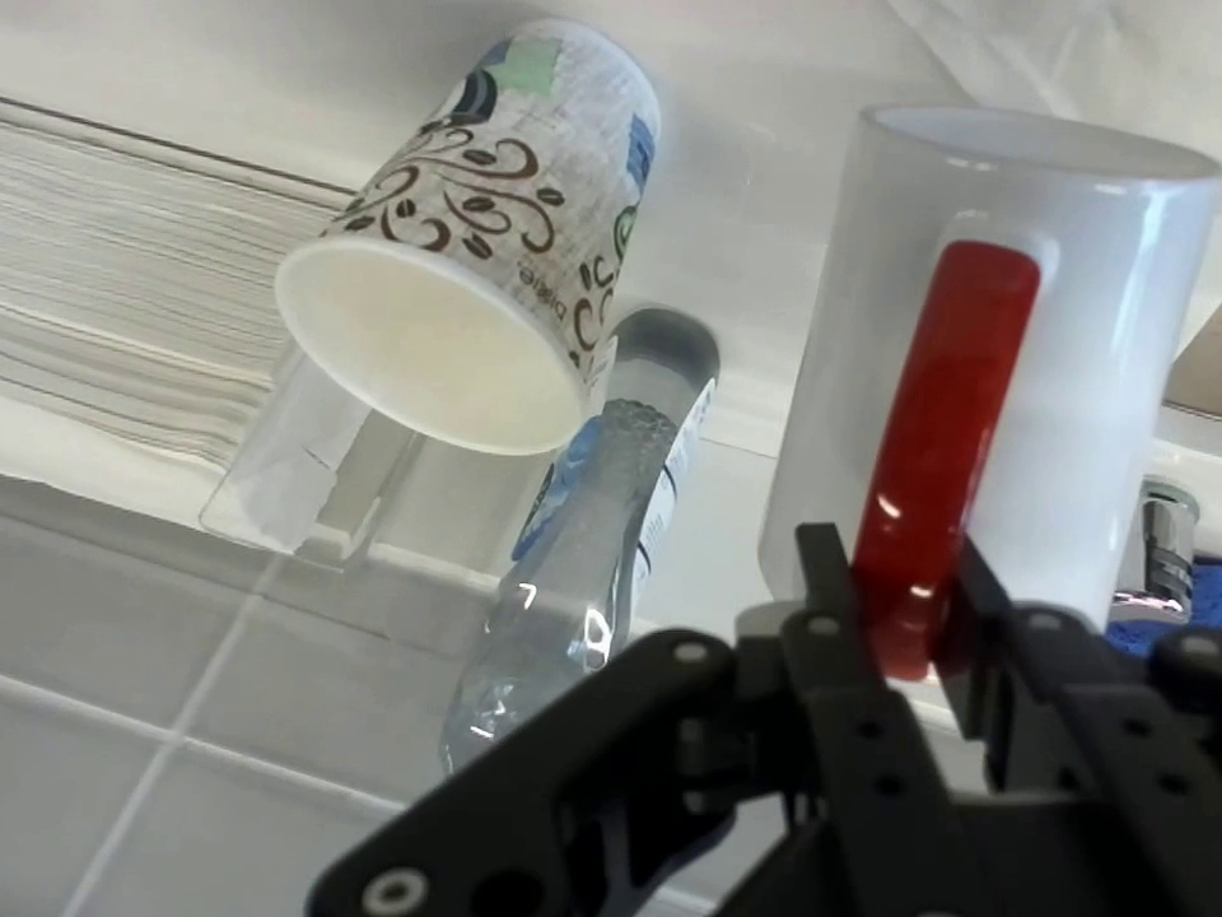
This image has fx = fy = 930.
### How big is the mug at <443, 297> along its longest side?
129 millimeters

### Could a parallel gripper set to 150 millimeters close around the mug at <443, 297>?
yes

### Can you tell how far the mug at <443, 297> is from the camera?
231 millimeters

